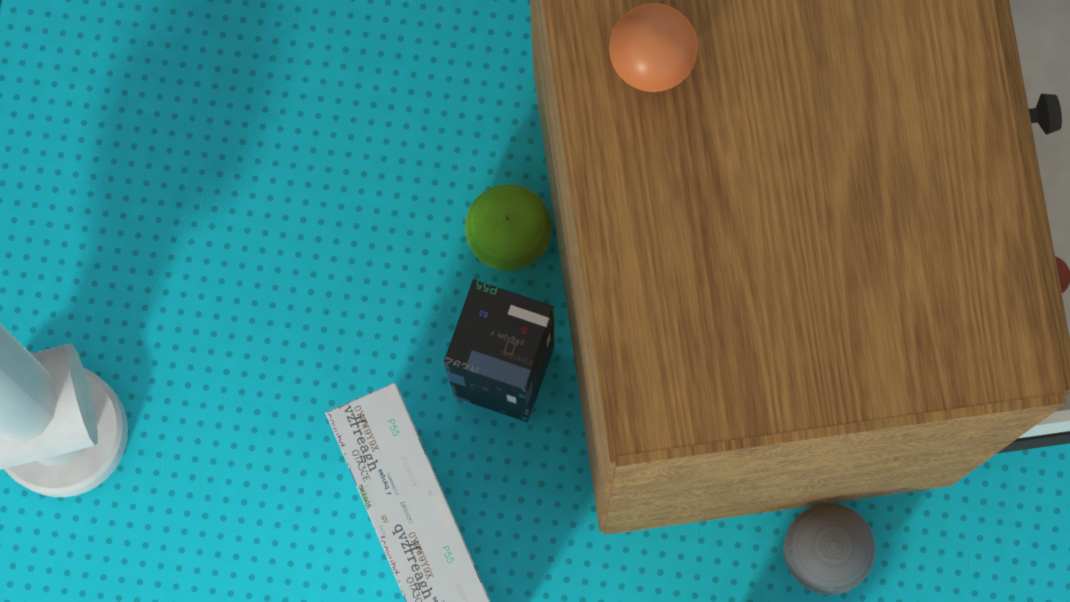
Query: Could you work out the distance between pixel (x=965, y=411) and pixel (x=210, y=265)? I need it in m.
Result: 0.77 m
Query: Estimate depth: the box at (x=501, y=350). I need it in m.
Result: 1.96 m
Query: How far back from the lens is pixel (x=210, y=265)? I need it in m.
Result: 2.17 m
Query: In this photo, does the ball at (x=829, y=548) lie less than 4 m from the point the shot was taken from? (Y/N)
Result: Y
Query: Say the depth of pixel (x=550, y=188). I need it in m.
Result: 2.16 m
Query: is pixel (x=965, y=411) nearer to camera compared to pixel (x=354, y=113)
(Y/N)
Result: Y
